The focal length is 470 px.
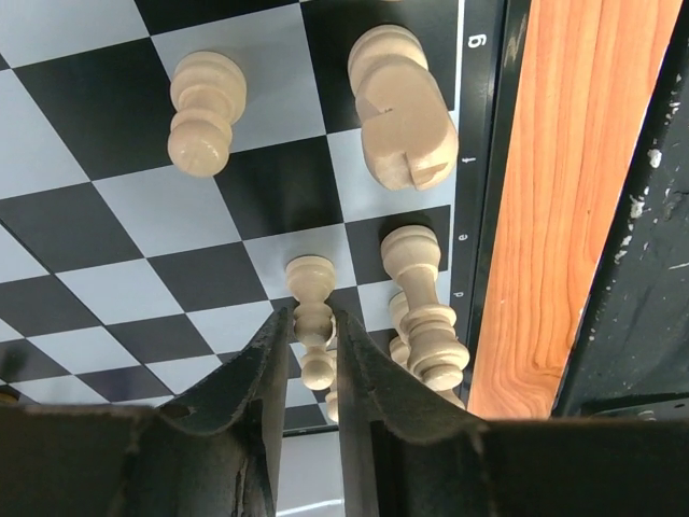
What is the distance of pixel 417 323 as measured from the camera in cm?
12.7

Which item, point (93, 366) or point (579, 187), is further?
point (93, 366)

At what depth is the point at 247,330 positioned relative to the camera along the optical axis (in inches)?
7.04

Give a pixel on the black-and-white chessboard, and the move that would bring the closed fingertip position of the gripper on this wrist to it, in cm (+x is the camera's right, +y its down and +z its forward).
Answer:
[14,129], offset (-6.8, -4.9, -4.4)

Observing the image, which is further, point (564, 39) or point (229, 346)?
point (229, 346)

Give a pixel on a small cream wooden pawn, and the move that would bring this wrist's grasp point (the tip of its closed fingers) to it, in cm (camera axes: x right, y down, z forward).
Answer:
[310, 278], offset (-0.1, -1.3, -0.3)

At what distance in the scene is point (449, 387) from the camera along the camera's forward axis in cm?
12.0

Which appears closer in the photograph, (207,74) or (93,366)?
(207,74)

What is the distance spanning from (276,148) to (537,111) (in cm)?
7.7

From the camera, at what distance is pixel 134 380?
0.665ft

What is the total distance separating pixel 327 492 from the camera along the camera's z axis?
25.6 cm

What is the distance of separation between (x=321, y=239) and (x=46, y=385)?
15.1 cm

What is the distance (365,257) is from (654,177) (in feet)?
0.336

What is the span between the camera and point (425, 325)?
12.4cm

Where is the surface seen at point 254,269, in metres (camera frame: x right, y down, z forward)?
(-0.030, 0.004, 0.152)

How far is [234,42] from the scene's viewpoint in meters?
0.096

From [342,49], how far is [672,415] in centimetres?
35.0

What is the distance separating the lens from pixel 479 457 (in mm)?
33

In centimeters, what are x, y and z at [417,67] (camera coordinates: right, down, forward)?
(1.3, -3.6, 8.8)
